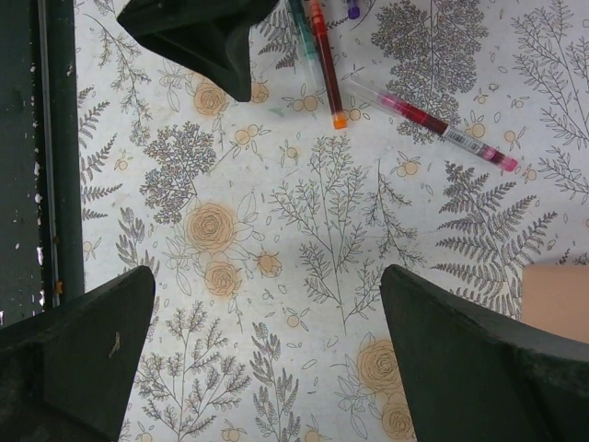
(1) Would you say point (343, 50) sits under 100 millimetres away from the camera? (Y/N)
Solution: N.
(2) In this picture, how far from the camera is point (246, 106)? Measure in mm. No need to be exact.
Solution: 324
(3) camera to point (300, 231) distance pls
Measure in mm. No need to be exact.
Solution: 314
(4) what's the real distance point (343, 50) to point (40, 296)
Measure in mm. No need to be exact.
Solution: 320
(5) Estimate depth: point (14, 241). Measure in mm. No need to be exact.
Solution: 316
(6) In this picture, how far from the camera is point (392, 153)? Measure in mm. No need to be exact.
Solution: 319
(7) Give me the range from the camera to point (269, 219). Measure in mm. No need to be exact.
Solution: 316
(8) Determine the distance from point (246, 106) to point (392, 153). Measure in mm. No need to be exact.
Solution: 123
